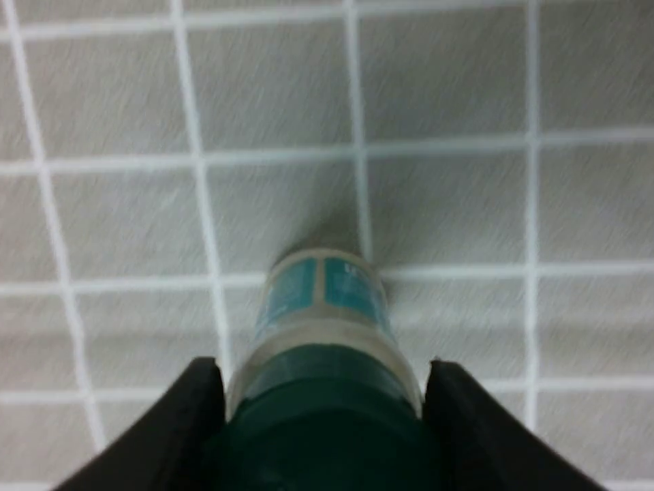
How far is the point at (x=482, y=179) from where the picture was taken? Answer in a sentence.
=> From where the picture was taken, the point at (x=482, y=179) is about 7.7 inches away.
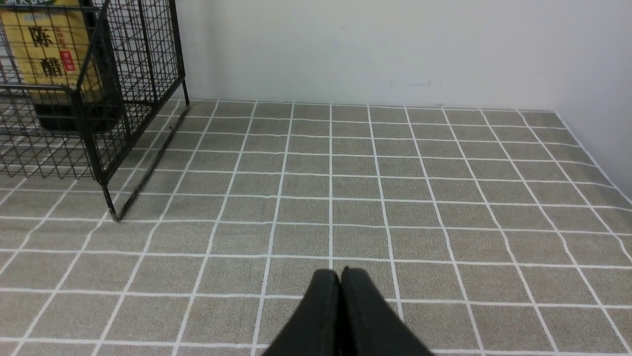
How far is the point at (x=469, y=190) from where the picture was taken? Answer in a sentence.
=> From where the picture was taken, the point at (x=469, y=190) is about 17.1 inches away.
